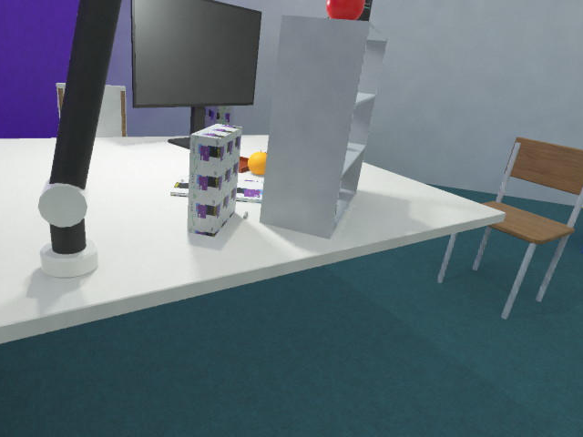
- how far away is the box at pixel (x=212, y=177) from the camera in this shot
- 76.7 cm
- Which has the lower depth value, the monitor at pixel (x=193, y=56) or point (x=282, y=166)?
- Point (x=282, y=166)
- I want to know how far the monitor at pixel (x=193, y=56) is from the box at pixel (x=212, y=177).
- 88.0 cm
- At what distance from the camera does point (x=247, y=84) appear?
- 171.5 cm
- which of point (x=181, y=193) and point (x=89, y=207) does the camera see from farther away
- Point (x=181, y=193)
- How far apart, point to point, are point (x=493, y=274) and point (x=181, y=193)?
- 228.3 cm
- Need depth of point (x=493, y=274) from the camera.
- 262.8 cm
